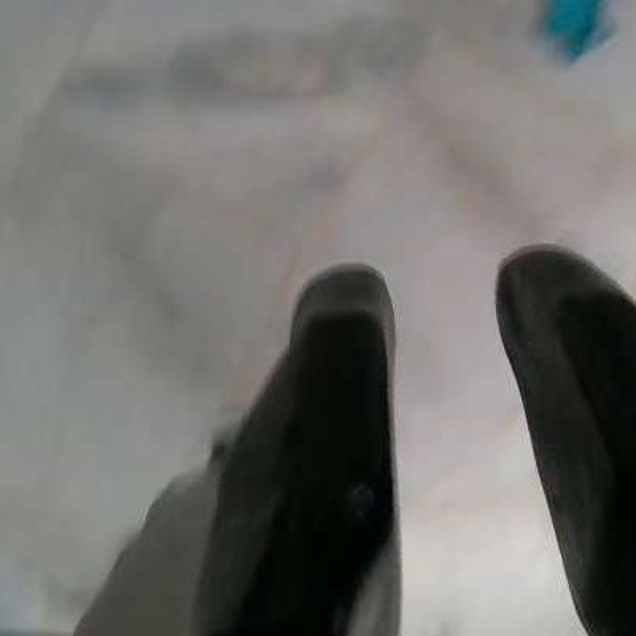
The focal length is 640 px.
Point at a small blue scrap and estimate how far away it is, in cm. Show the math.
Position in the image: (573, 5)
Edge pixels: (541, 11), (606, 11)
Size in pixels = 606 - 541 = 65 px
True size ~ 6.3 cm
Depth = focal length * true size / size in pixels = 640 * 6.3 / 65 = 62.0 cm
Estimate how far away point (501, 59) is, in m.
0.63
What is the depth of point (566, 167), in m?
0.63
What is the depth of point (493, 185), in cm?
63.2
